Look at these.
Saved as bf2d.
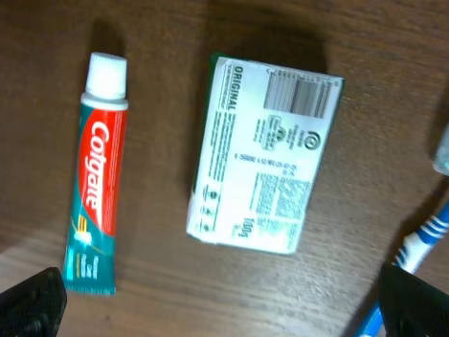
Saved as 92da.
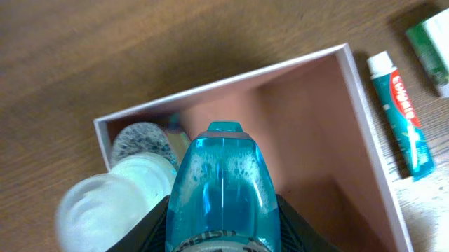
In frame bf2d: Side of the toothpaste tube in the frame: left.
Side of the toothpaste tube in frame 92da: right.
